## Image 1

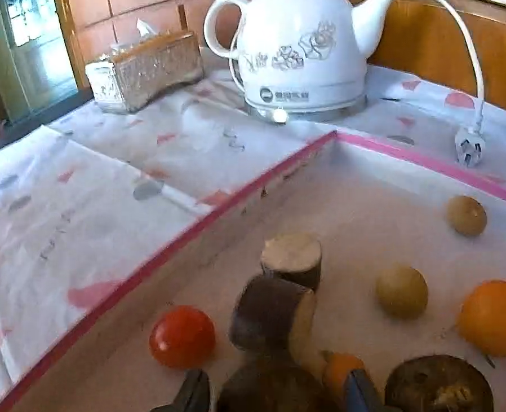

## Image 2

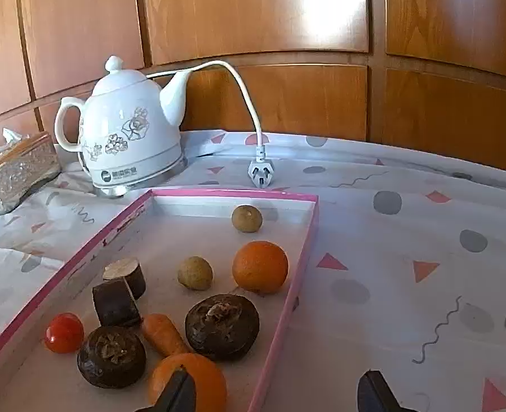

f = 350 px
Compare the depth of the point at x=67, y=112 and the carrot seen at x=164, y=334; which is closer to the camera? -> carrot seen at x=164, y=334
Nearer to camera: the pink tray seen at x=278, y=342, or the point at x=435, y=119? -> pink tray seen at x=278, y=342
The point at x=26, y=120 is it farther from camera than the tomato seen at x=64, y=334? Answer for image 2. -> Yes.
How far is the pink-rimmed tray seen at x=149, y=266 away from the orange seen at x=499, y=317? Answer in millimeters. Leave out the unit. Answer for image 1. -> 170
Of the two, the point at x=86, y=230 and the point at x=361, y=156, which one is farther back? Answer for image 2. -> point at x=361, y=156
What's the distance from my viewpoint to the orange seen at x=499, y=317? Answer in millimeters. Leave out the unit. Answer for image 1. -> 116
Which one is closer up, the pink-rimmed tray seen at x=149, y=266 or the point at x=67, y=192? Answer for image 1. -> pink-rimmed tray seen at x=149, y=266
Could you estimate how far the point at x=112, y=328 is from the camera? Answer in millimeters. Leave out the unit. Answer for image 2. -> 196
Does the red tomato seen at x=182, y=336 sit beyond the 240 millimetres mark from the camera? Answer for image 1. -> No.
